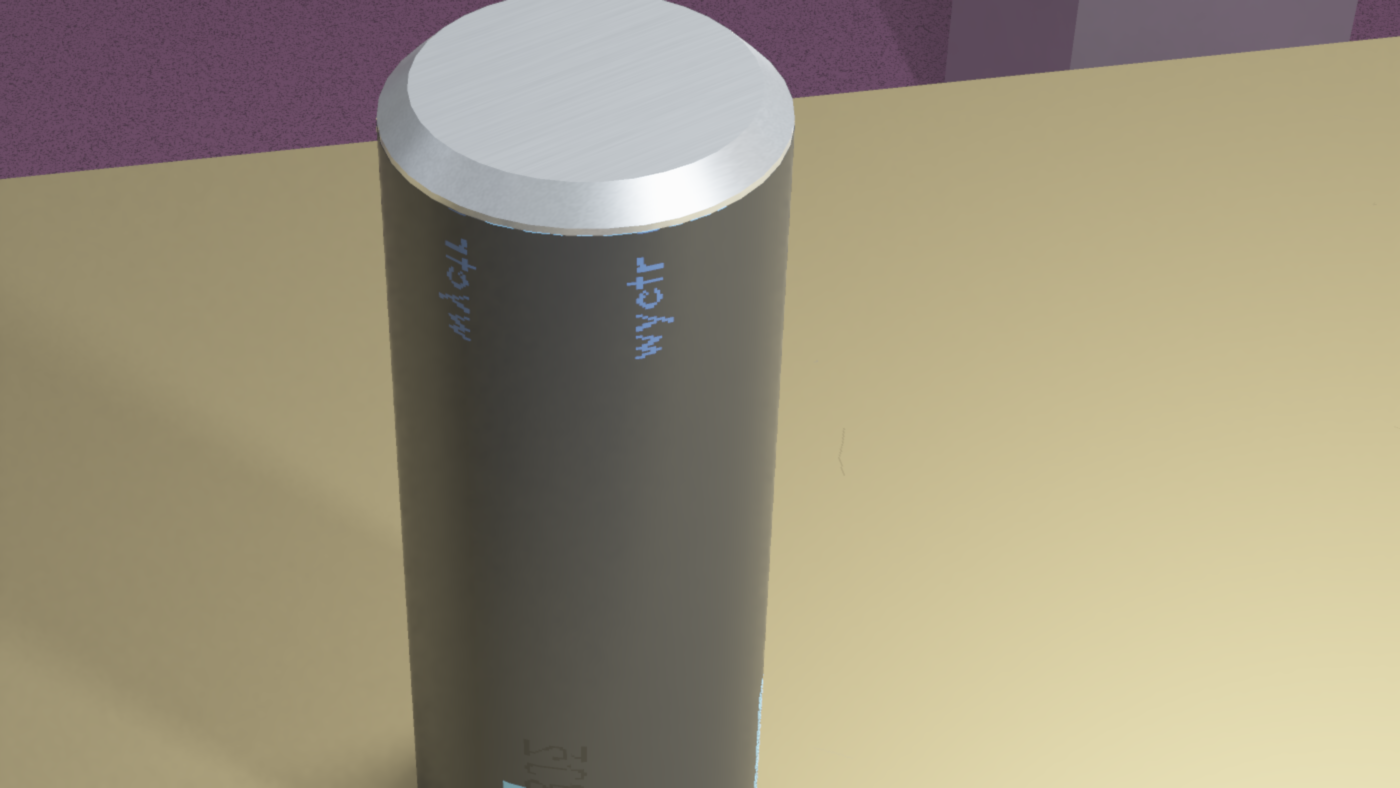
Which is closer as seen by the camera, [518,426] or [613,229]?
[613,229]

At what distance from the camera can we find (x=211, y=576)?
17.76 inches

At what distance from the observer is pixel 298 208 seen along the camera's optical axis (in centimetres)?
53.7

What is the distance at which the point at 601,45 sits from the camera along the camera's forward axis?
0.335m

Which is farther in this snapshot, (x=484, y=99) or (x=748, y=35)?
(x=748, y=35)

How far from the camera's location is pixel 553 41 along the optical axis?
1.102 ft

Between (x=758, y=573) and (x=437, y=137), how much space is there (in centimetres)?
8.6

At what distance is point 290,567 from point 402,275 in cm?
13.5

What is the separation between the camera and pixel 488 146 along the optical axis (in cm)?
31.6

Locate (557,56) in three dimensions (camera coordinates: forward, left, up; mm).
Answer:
(333, 18, 43)

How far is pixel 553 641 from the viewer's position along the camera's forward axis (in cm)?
35.4

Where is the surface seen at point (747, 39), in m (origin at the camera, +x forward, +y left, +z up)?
(2.246, -0.041, 0.306)

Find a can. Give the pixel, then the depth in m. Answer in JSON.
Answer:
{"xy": [586, 390], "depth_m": 0.326}

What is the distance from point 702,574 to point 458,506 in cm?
3.5

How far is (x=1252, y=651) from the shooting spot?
17.45 inches

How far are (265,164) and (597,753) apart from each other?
8.72 inches

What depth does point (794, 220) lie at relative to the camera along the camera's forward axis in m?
0.539

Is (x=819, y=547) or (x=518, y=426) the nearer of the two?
(x=518, y=426)
